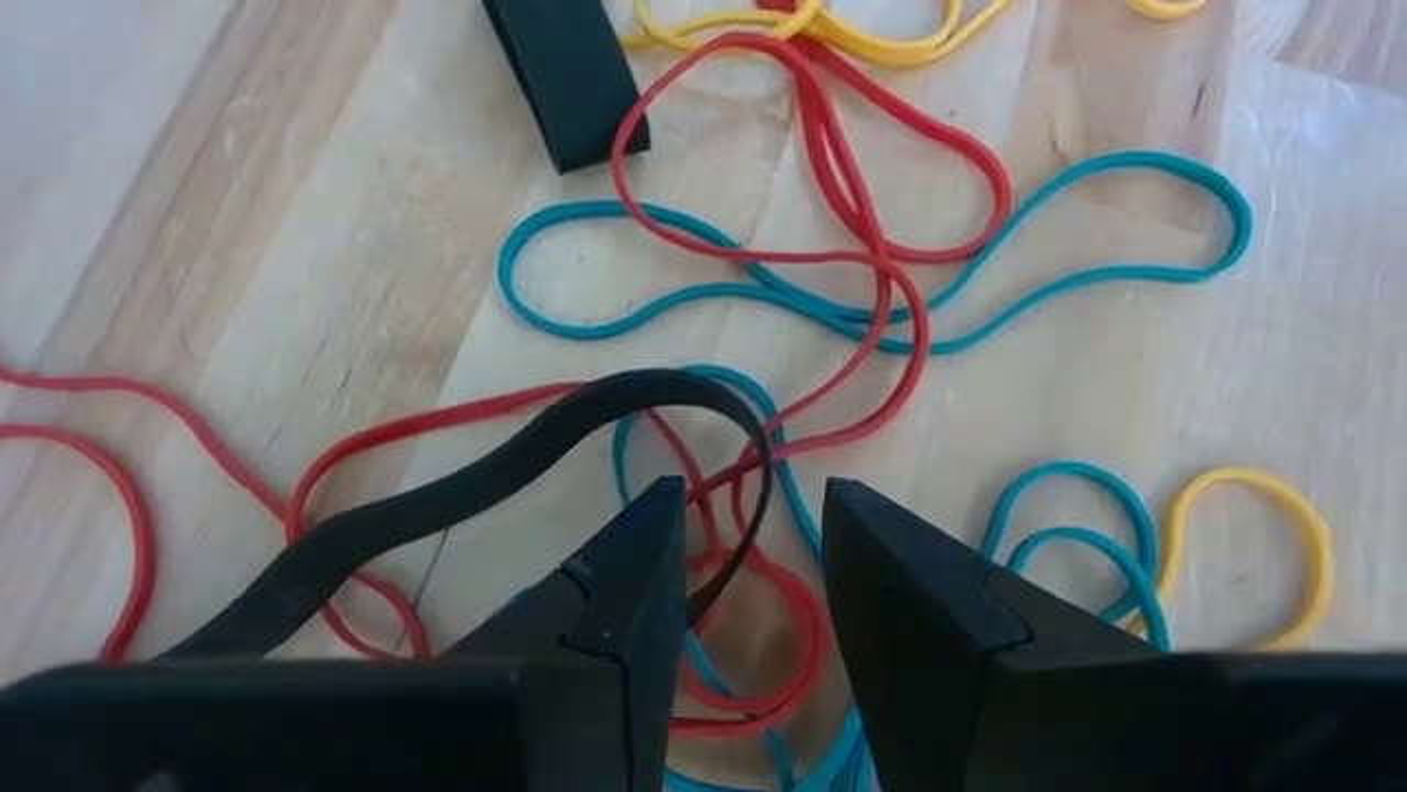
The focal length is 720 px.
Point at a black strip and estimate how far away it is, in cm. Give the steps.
Pixel: (559, 40)
Edges: (521, 91), (622, 47)
Span in the image = √((622 − 521)² + (91 − 47)²) = 110 px
True span ≈ 2.1 cm
Depth = focal length × true span ÷ span in the image = 720 × 2.1 ÷ 110 = 13.7 cm
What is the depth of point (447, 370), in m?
0.134
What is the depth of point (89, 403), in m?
0.131
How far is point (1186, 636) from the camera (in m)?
0.125
